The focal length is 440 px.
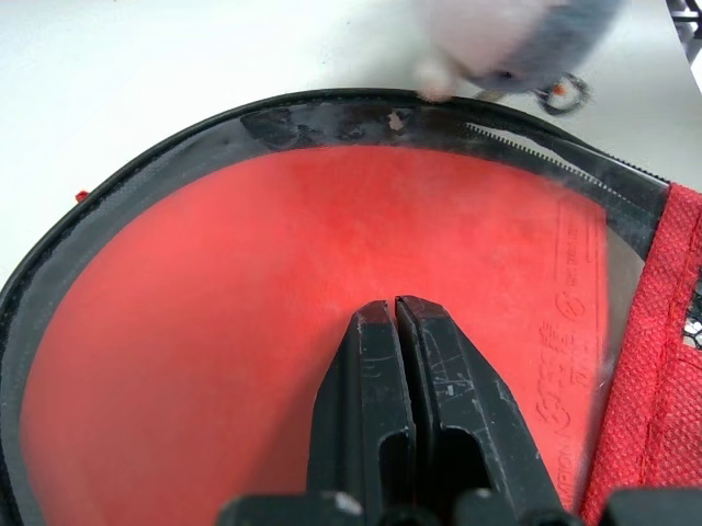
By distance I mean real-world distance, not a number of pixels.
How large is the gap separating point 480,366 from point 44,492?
0.09 meters

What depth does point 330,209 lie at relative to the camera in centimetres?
12.6

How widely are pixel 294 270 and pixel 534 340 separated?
0.206 feet

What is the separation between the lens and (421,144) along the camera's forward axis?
0.14 m

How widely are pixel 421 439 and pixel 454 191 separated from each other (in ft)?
0.28

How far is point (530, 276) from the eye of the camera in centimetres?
11.6

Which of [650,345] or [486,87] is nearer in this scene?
[650,345]

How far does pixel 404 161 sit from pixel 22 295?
0.11 m

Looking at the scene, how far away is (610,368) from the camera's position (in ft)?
0.33

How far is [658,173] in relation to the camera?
5.73 inches

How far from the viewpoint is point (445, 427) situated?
0.201 ft

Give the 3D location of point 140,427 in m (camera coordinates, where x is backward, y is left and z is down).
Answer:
(-0.096, 0.047, 0.036)

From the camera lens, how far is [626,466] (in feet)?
0.28

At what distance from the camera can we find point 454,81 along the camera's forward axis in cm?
14.2

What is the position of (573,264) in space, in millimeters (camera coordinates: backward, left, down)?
(-118, -60, 0)

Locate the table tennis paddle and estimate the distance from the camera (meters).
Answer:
[274, 318], 0.107 meters

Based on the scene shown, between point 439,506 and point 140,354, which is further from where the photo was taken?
point 140,354

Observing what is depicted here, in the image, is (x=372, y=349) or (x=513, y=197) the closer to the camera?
(x=372, y=349)
